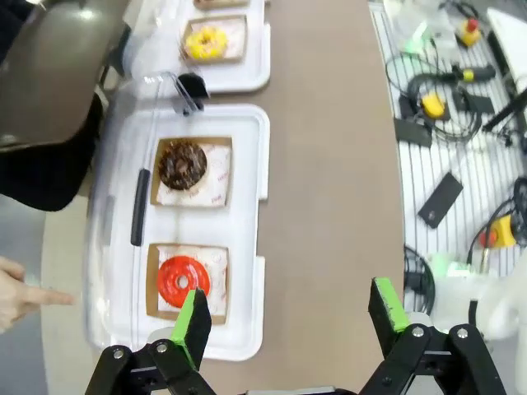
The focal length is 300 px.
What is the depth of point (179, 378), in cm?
7.9
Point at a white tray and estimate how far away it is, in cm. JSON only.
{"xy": [118, 320], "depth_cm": 48.7}
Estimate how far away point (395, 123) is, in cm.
67.5
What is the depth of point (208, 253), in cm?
50.6
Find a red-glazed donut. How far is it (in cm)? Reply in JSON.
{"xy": [176, 267], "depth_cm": 47.8}
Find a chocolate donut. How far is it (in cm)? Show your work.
Pixel: (184, 160)
Edge pixels: (174, 189), (190, 142)
Span in pixels = √((190 - 174)² + (189 - 142)²) = 50 px
Physical span ≈ 8.9 cm
Depth = focal length · physical span / span in pixels = 300 · 8.9 / 50 = 53.4 cm
